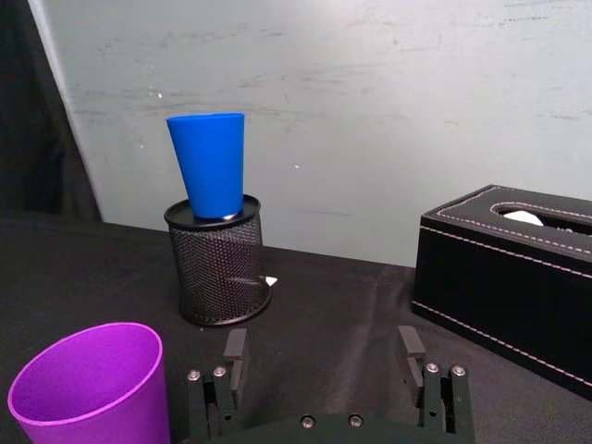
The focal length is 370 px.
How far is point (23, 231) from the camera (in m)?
0.570
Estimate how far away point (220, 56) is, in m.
0.706
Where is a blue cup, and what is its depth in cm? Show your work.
Pixel: (208, 141)
Edge pixels: (180, 167), (243, 164)
Size in the image = √((243 - 180)² + (167 - 164)²) = 63 px
Actual size ≈ 5.1 cm
Depth = focal length · actual size / size in the image = 370 · 5.1 / 63 = 30.0 cm
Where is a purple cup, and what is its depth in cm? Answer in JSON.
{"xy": [93, 388], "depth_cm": 19.2}
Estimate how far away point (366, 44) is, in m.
0.590
